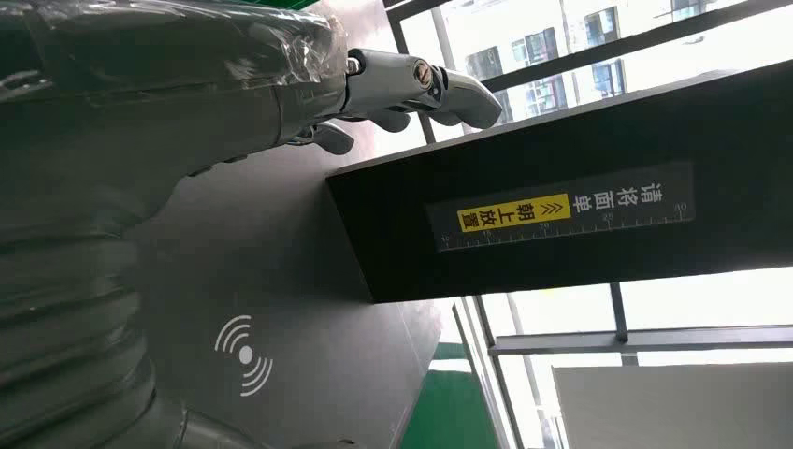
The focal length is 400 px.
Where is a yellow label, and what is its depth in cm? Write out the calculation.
Pixel: (538, 210)
Edge pixels: (459, 221), (568, 205)
Apparent size = sqrt((568 - 459)^2 + (221 - 205)^2) = 110 px
Actual size: about 9.0 cm
Distance = focal length * actual size / apparent size = 400 * 9.0 / 110 = 32.7 cm
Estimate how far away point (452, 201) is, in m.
0.350
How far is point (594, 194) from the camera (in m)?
0.306
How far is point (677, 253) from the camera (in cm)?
30.0
